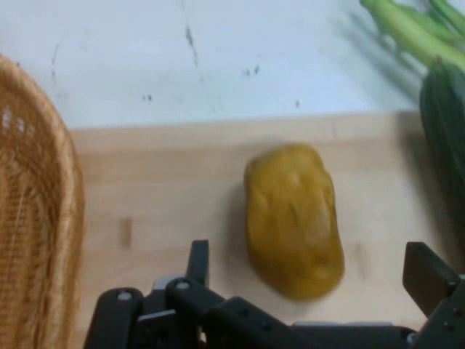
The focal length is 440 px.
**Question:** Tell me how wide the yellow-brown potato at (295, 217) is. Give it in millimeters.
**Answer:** Roughly 50mm.

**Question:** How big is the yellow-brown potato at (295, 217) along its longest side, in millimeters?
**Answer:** It's about 89mm long.

